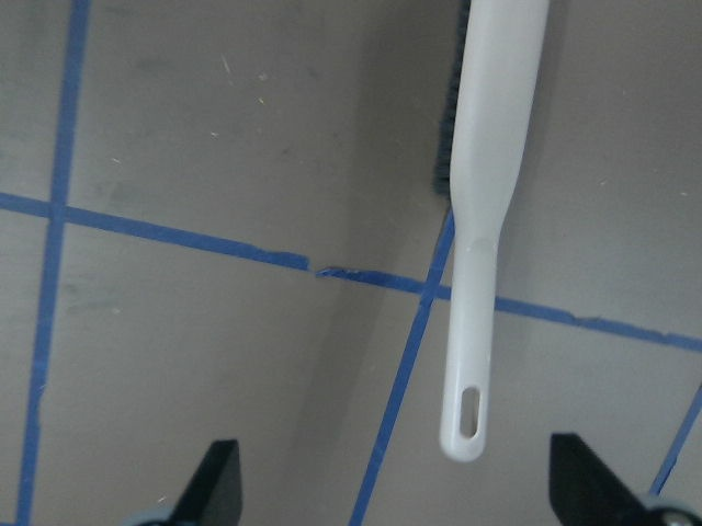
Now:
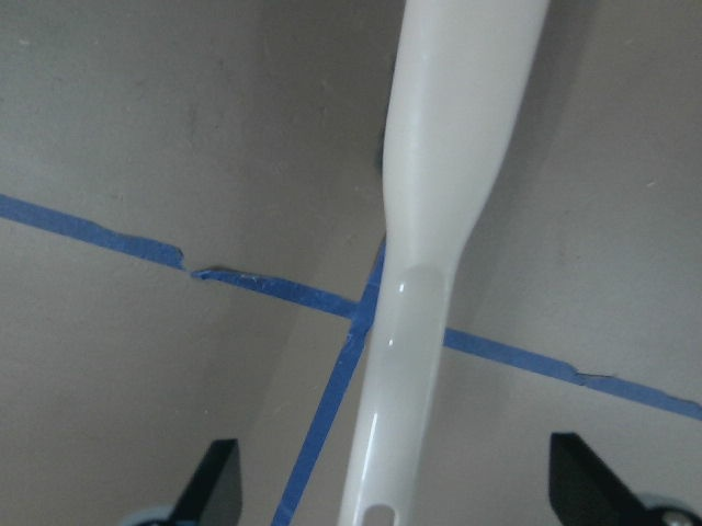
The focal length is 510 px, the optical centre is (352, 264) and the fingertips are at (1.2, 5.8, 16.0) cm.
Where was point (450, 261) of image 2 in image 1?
[495, 235]
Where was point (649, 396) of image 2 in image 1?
[625, 329]
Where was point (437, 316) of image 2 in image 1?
[492, 269]
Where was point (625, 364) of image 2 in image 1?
[605, 307]
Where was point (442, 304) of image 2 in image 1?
[493, 262]
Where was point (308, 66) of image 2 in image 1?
[387, 132]
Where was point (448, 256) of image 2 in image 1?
[494, 232]
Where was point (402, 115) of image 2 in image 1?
[461, 148]
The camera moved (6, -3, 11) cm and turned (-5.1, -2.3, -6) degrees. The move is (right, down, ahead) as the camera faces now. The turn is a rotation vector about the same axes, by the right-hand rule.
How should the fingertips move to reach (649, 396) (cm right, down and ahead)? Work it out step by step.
In image 1: (625, 329)
Lens distortion: small
With the camera's turn undone = (625, 329) rotated by (5.1, 2.3, 6) degrees = (643, 314)
Parallax in y = 314 - 396 = -82 px
Pixels from centre = 314 - 264 = 50 px
Depth = (focal length · move down - pixels from centre · move ahead) / parallax = (510 · (-3) - 50 · 11) / (-82) = (-1530 - 550) / (-82) = -2080 / (-82) = 25.4 cm
Right of the camera = (x - centre x) · depth / focal length = (649 - 352) · 25.4 / 510 = 14.8 cm
Down from the camera = (y - centre y) · depth / focal length = (396 - 264) · 25.4 / 510 = 6.6 cm
Offset = (right, down, depth) - fingertips = (14.8, 6.6, 25.4) - (1.2, 5.8, 16.0) = (13.6, 0.8, 9.4) cm
Would the fingertips close on that exact spot? no
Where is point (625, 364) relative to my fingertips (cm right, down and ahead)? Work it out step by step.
In image 1: (605, 307)
Lens distortion: small
With the camera's turn undone = (605, 307) rotated by (5.1, 2.3, 6) degrees = (626, 290)
Parallax in y = 290 - 364 = -74 px
Pixels from centre = 290 - 264 = 26 px
Depth = (focal length · move down - pixels from centre · move ahead) / parallax = (510 · (-3) - 26 · 11) / (-74) = (-1530 - 286) / (-74) = -1816 / (-74) = 24.5 cm
Right of the camera = (x - centre x) · depth / focal length = (625 - 352) · 24.5 / 510 = 13.1 cm
Down from the camera = (y - centre y) · depth / focal length = (364 - 264) · 24.5 / 510 = 4.8 cm
Offset = (right, down, depth) - fingertips = (13.1, 4.8, 24.5) - (1.2, 5.8, 16.0) = (11.9, -1.0, 8.5) cm
Would the fingertips close on that exact spot? no
